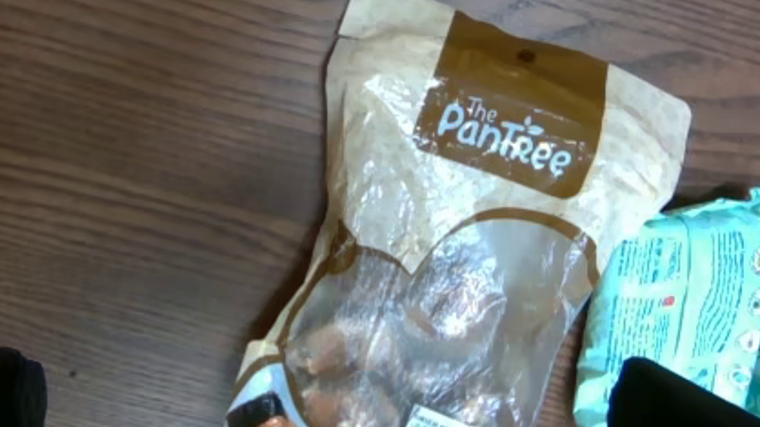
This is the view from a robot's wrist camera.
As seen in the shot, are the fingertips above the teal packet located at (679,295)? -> No.
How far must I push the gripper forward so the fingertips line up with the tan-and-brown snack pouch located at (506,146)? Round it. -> 0.14 metres ahead.
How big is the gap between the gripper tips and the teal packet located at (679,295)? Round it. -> 0.22 metres.
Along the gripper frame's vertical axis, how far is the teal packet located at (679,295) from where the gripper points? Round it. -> It's 0.09 metres down.
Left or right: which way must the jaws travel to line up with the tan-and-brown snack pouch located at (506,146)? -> I'd say right.
